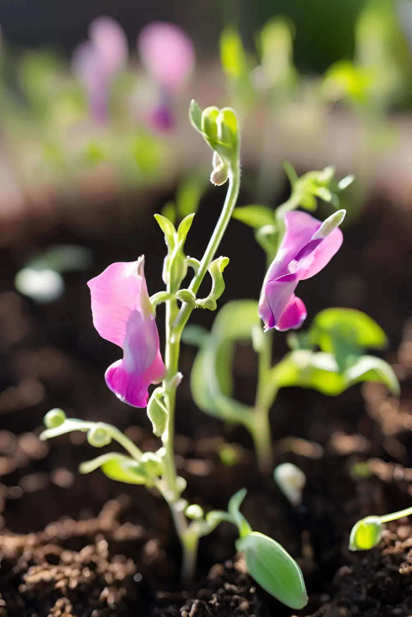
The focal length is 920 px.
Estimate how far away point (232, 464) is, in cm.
29.8
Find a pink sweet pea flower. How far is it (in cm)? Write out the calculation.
Location: (128, 330)
Edge pixels: (117, 263), (141, 407)
Size in the image = √((141 - 117)² + (407 - 263)²) = 146 px
Actual size ≈ 3.4 cm
Depth = focal length · actual size / size in the image = 920 · 3.4 / 146 = 21.4 cm
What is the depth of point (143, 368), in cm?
21.3
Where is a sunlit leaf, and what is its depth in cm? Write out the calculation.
Location: (330, 373)
Edge pixels: (272, 369), (394, 374)
Size in the image = √((394 - 272)² + (374 - 369)²) = 122 px
Actual size ≈ 3.6 cm
Depth = focal length · actual size / size in the image = 920 · 3.6 / 122 = 27.1 cm
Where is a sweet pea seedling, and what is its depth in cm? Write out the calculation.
Location: (155, 367)
Edge pixels: (189, 578), (193, 101)
Size in the image = √((193 - 189)² + (578 - 101)²) = 477 px
Actual size ≈ 11.4 cm
Depth = focal length · actual size / size in the image = 920 · 11.4 / 477 = 22.0 cm
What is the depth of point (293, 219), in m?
0.22
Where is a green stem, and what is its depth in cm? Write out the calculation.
Location: (173, 371)
Edge pixels: (182, 578), (237, 165)
Size in the image = √((237 - 182)² + (578 - 165)²) = 417 px
Actual size ≈ 10.3 cm
Depth = focal length · actual size / size in the image = 920 · 10.3 / 417 = 22.7 cm
